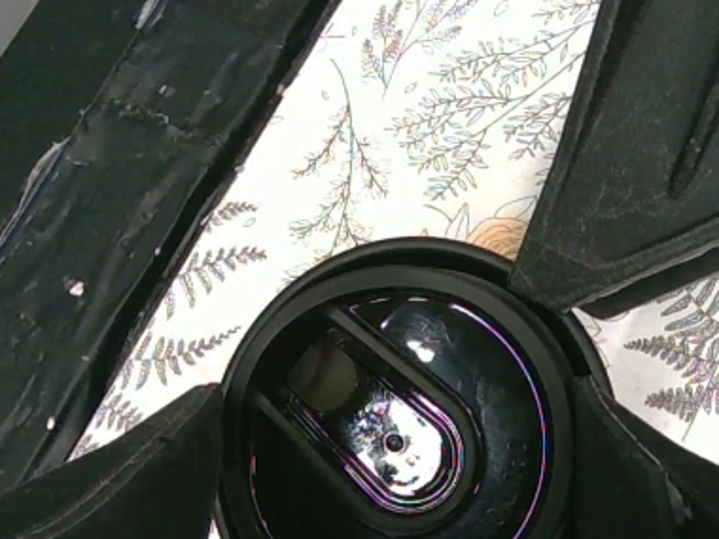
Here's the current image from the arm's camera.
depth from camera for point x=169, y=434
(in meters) 0.117 m
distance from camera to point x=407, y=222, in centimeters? 27.1 cm
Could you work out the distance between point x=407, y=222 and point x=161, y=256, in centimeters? 9.8 cm
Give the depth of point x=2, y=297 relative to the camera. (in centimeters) 30.4 cm
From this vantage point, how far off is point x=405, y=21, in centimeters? 29.8 cm
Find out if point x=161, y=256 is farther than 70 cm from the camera nope
